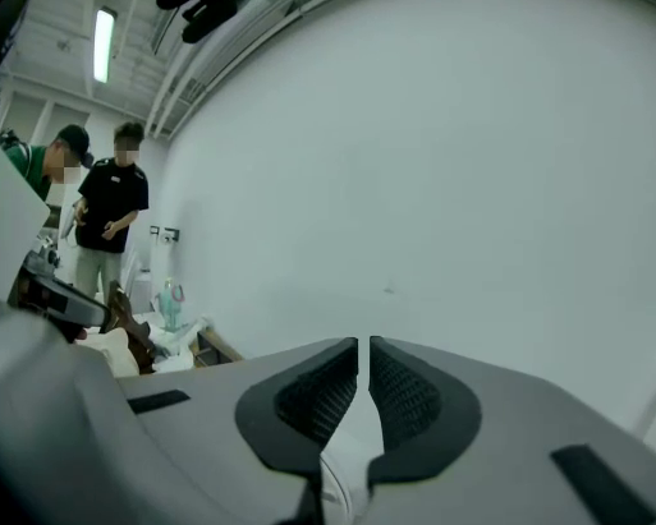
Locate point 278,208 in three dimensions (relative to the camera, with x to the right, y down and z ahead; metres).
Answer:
(-0.184, -0.191, 0.684)

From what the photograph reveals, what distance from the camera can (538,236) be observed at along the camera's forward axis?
244 millimetres

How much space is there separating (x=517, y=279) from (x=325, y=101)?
2.709 feet

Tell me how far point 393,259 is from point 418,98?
465 millimetres

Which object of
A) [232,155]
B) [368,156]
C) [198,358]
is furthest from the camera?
[232,155]

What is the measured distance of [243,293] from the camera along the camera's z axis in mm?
785

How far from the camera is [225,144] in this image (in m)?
1.08

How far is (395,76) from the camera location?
428 millimetres

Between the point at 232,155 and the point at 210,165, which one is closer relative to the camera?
the point at 232,155

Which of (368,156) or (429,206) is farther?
(368,156)

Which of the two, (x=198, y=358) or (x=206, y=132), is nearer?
(x=198, y=358)

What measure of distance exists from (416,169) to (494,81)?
1.179 ft

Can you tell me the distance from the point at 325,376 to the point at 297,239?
1.824 ft

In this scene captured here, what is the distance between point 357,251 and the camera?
19.22 inches

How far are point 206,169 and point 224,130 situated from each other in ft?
0.99

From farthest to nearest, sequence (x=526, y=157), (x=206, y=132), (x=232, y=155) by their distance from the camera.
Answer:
(x=206, y=132)
(x=232, y=155)
(x=526, y=157)

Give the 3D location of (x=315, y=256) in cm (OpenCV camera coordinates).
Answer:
(-3.8, -1.8, 56.9)

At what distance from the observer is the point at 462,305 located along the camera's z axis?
337mm

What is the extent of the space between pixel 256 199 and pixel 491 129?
836 millimetres

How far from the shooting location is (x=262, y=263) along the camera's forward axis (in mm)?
715

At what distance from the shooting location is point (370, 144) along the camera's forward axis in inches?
18.73

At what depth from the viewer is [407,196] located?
413mm

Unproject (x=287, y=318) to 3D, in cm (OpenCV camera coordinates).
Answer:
(-13.4, 18.3, 62.8)
